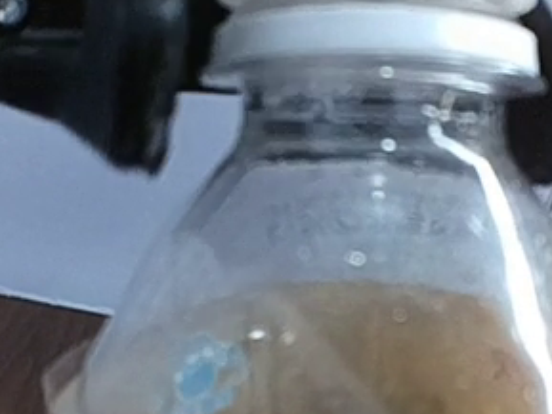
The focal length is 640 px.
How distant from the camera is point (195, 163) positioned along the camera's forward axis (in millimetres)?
707

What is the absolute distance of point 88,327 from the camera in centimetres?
67.9

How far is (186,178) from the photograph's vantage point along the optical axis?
2.335 feet

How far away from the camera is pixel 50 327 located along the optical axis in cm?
66.1

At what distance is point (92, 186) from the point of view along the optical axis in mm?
711

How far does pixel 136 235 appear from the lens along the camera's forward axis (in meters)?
0.731
